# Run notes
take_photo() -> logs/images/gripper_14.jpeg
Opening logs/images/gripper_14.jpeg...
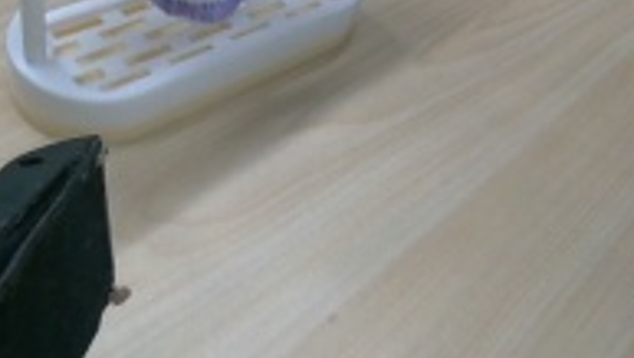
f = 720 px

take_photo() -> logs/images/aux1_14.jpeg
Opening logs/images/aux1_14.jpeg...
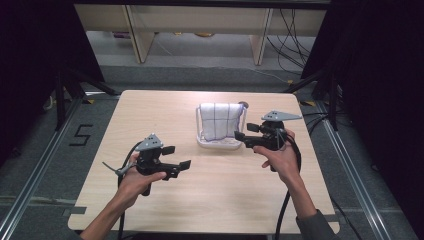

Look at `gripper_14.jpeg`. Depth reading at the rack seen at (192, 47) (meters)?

0.297

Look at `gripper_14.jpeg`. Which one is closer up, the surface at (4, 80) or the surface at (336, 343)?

surface at (336, 343)

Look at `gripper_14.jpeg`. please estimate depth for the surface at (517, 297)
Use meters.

0.270

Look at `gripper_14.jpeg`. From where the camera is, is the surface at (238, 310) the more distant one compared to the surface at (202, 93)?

No.

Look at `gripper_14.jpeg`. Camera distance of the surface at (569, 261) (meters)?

0.287

